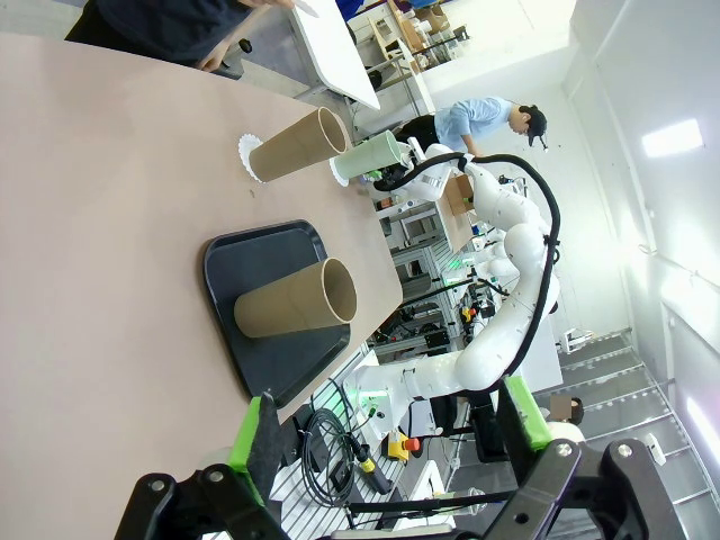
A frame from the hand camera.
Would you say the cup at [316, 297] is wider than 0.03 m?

yes

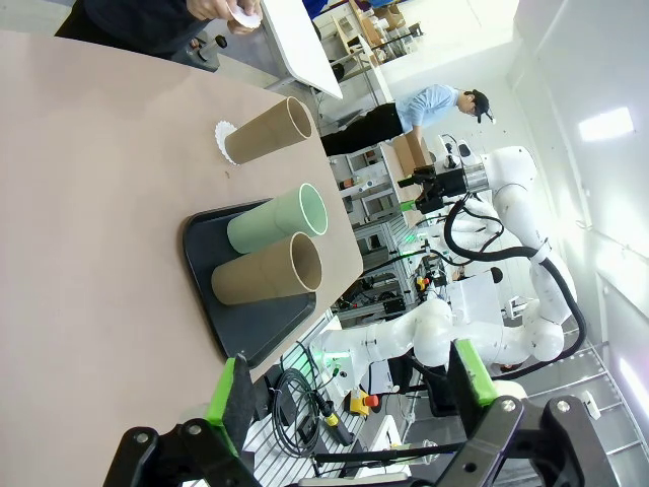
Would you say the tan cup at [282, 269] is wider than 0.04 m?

yes

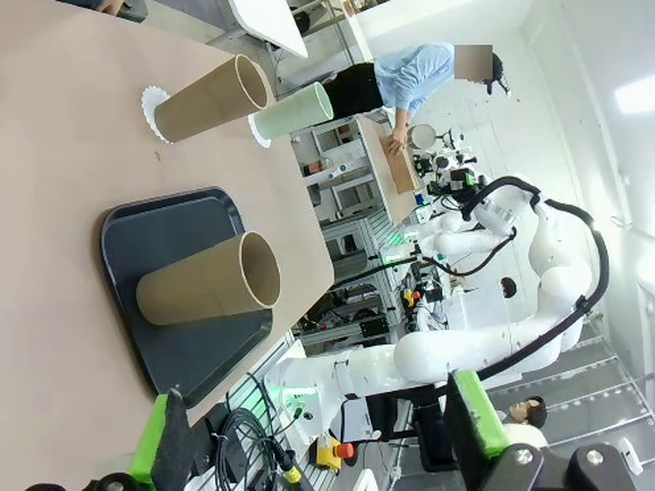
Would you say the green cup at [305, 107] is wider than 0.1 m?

no

